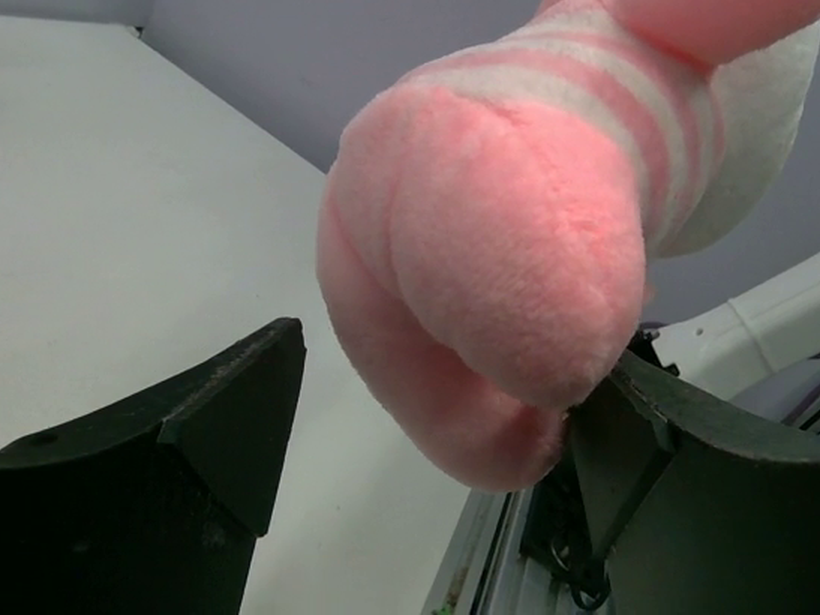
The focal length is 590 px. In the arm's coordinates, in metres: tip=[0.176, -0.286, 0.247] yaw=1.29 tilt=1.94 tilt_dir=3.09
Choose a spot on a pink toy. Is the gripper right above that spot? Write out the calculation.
Pink toy: pixel (505, 191)
Spot straight below the gripper: (429, 327)
Gap right in the image ≈ -0.015 m (measured in the arm's xy plane; from this camera angle, the point appears right of the landing spot)
Gap up in the image ≈ -0.049 m (measured in the arm's xy plane; from this camera angle, the point appears above the landing spot)
Image right, in the arm's axes = (cos(yaw), sin(yaw)) = (cos(1.29), sin(1.29)) = (0.277, 0.961)
Image up, in the arm's axes = (-sin(yaw), cos(yaw)) = (-0.961, 0.277)
Move = gap right × image right + gap up × image up = -0.015 × (0.277, 0.961) + (-0.049) × (-0.961, 0.277) = (0.043, -0.028) m
Target = tip + move = (0.176, -0.286) + (0.043, -0.028) = (0.219, -0.314) m
Length of the move = √(0.043² + (-0.028)²) = 0.051 m
Lined up (within 0.02 m)? 0.051 ≥ 0.02, so no
